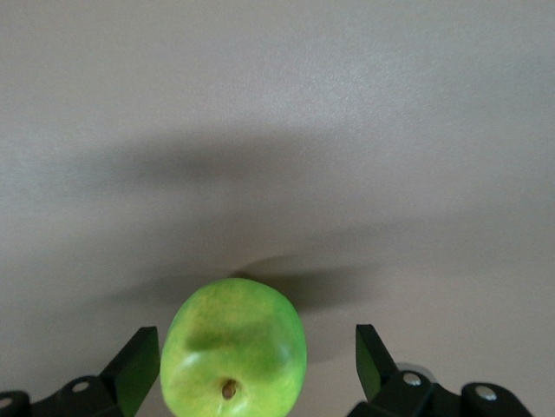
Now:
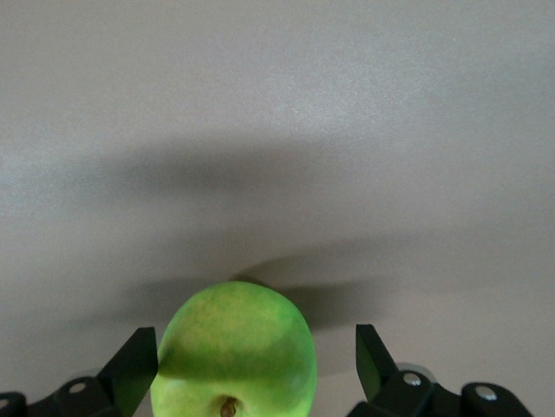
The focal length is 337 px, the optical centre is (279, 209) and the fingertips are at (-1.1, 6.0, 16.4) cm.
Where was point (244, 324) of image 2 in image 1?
[243, 316]
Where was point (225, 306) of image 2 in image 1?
[226, 300]
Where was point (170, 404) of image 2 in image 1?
[178, 385]
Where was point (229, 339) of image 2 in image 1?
[230, 329]
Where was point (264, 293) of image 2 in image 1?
[260, 288]
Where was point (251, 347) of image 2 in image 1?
[249, 336]
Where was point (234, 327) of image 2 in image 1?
[234, 319]
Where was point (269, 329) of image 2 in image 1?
[265, 320]
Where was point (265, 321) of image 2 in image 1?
[261, 314]
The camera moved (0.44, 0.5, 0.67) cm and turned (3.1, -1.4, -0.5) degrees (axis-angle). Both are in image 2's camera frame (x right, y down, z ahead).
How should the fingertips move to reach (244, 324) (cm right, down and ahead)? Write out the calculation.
In image 1: (243, 316)
Lens distortion: small, but the shift is too small to rely on once the turn is undone
Estimated depth ≈ 15.0 cm
Right of the camera = (x - centre x) × depth / focal length = (244 - 279) × 15.0 / 337 = -1.6 cm
Down from the camera = (y - centre y) × depth / focal length = (324 - 209) × 15.0 / 337 = 5.1 cm
Offset = (right, down, depth) - fingertips = (-1.6, 5.1, 15.0) - (-1.1, 6.0, 16.4) = (-0.5, -0.9, -1.4) cm
Between the fingers? maybe
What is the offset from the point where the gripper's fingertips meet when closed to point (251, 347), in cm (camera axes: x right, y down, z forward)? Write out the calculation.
In image 1: (249, 336)
Lens distortion: small, but the shift is too small to rely on once the turn is undone
Estimated depth ≈ 14.6 cm
Right of the camera = (x - centre x) × depth / focal length = (251 - 279) × 14.6 / 337 = -1.2 cm
Down from the camera = (y - centre y) × depth / focal length = (347 - 209) × 14.6 / 337 = 6.0 cm
Offset = (right, down, depth) - fingertips = (-1.2, 6.0, 14.6) - (-1.1, 6.0, 16.4) = (-0.1, 0.0, -1.8) cm
Between the fingers? yes
